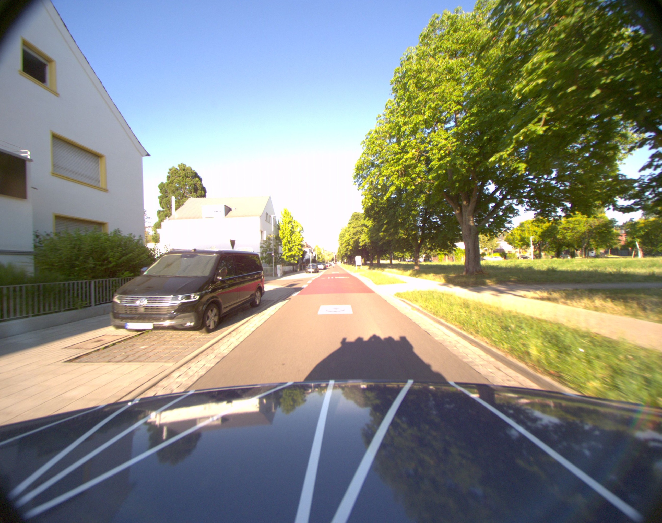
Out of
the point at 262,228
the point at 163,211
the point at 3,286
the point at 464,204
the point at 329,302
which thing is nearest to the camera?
the point at 3,286

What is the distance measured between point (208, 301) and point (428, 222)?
23052 mm

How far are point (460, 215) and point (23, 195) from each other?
61.7 feet

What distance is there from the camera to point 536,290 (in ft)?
33.3

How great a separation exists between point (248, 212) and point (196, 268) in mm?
28066

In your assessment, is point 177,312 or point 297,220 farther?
point 297,220

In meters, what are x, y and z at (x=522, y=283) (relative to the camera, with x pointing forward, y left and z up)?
(11.77, -9.66, -0.99)

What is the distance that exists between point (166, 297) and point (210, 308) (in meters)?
1.00

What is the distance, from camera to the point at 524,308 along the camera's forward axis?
7.45m

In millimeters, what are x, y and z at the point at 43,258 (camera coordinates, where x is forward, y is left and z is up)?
(6312, 7834, 146)

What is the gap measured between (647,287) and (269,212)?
34604 millimetres

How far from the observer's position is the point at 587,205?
1164cm

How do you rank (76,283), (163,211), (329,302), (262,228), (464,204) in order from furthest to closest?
(163,211)
(262,228)
(464,204)
(329,302)
(76,283)

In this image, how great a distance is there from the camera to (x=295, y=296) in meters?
11.5

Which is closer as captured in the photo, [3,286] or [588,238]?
[3,286]

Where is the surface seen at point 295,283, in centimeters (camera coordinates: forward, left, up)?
(1832, 290, -155)

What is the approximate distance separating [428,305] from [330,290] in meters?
5.94

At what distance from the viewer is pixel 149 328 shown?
4.35 m

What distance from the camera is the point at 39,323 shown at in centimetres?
552

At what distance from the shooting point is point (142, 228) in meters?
12.0

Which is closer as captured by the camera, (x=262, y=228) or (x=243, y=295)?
(x=243, y=295)

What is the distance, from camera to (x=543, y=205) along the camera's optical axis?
13822 mm

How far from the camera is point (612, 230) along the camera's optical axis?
36.2 m
